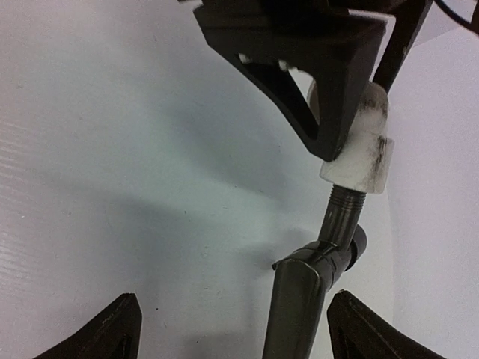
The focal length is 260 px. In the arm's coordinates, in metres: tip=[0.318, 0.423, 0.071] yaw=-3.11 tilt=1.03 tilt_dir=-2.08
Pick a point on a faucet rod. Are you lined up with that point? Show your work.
Faucet rod: pixel (298, 307)
Spot straight below the gripper: (163, 294)
Error right in the picture ~ 0.032 m
Error up in the picture ~ -0.002 m
Picture right, in the arm's axes = (cos(yaw), sin(yaw)) = (cos(-3.11), sin(-3.11)) = (-1.000, -0.032)
Picture up, in the arm's axes = (-sin(yaw), cos(yaw)) = (0.032, -1.000)
Move = error right * picture right + error up * picture up = 0.032 * (-1.000, -0.032) + (-0.002) * (0.032, -1.000) = (-0.032, 0.001) m
New position = tip + move = (0.318, 0.423) + (-0.032, 0.001) = (0.286, 0.424) m
Distance to move = sqrt((-0.032)**2 + 0.001**2) = 0.032 m
Lined up (within 0.02 m)? 0.032 >= 0.02, so no
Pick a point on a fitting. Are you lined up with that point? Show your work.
Fitting: pixel (361, 158)
Spot straight below the gripper: (163, 294)
Error right in the picture ~ 0.039 m
Error up in the picture ~ 0.063 m
Picture right, in the arm's axes = (cos(yaw), sin(yaw)) = (cos(-3.11), sin(-3.11)) = (-1.000, -0.032)
Picture up, in the arm's axes = (-sin(yaw), cos(yaw)) = (0.032, -1.000)
Move = error right * picture right + error up * picture up = 0.039 * (-1.000, -0.032) + 0.063 * (0.032, -1.000) = (-0.037, -0.064) m
New position = tip + move = (0.318, 0.423) + (-0.037, -0.064) = (0.281, 0.359) m
Distance to move = sqrt((-0.037)**2 + (-0.064)**2) = 0.074 m
Lined up (within 0.02 m)? 0.074 >= 0.02, so no
